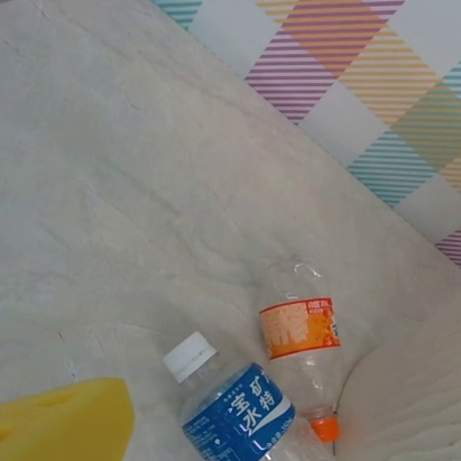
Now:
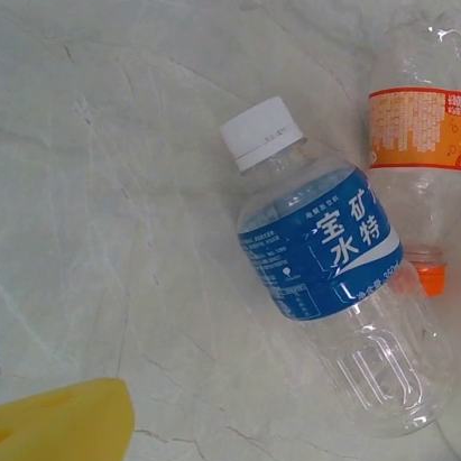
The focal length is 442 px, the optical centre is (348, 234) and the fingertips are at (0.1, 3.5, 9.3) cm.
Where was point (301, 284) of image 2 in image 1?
[228, 448]
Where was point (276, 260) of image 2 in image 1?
[209, 436]
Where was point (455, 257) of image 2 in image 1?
[346, 408]
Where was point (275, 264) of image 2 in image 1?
[209, 438]
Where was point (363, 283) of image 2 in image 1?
[268, 436]
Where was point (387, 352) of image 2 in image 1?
out of view
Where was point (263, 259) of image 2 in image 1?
[200, 438]
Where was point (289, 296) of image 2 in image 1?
[222, 460]
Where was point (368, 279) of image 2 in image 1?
[271, 433]
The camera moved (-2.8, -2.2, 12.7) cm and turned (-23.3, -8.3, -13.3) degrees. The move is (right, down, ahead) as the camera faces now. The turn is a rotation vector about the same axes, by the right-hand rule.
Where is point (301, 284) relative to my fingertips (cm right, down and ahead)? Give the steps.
In image 1: (228, 448)
Lens distortion: small
With the camera's turn undone = (228, 448) rotated by (23.3, 8.3, 13.3) degrees = (282, 230)
Disparity in y = 230 - 284 = -54 px
Pixels from centre = 230 - 234 = -4 px
Depth = (focal length * move down - pixels from centre * move ahead) / disparity = (442 * (-2.2) - (-4) * 12.7) / (-54) = (-972.4 - (-50.8)) / (-54) = -921.6 / (-54) = 17.1 cm
Right of the camera = (x - centre x) * depth / focal length = (301 - 348) * 17.1 / 442 = -1.8 cm
Down from the camera = (y - centre y) * depth / focal length = (284 - 234) * 17.1 / 442 = 1.9 cm
Offset = (right, down, depth) - fingertips = (-1.8, 1.9, 17.1) - (0.1, 3.5, 9.3) = (-1.9, -1.6, 7.8) cm
Between the fingers? no
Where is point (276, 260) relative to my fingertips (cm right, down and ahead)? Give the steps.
In image 1: (209, 436)
Lens distortion: small
With the camera's turn undone = (209, 436) rotated by (23.3, 8.3, 13.3) degrees = (267, 216)
Disparity in y = 216 - 260 = -44 px
Pixels from centre = 216 - 234 = -18 px
Depth = (focal length * move down - pixels from centre * move ahead) / disparity = (442 * (-2.2) - (-18) * 12.7) / (-44) = (-972.4 - (-228.6)) / (-44) = -743.8 / (-44) = 16.9 cm
Right of the camera = (x - centre x) * depth / focal length = (276 - 348) * 16.9 / 442 = -2.8 cm
Down from the camera = (y - centre y) * depth / focal length = (260 - 234) * 16.9 / 442 = 1.0 cm
Offset = (right, down, depth) - fingertips = (-2.8, 1.0, 16.9) - (0.1, 3.5, 9.3) = (-2.9, -2.5, 7.6) cm
Between the fingers? no
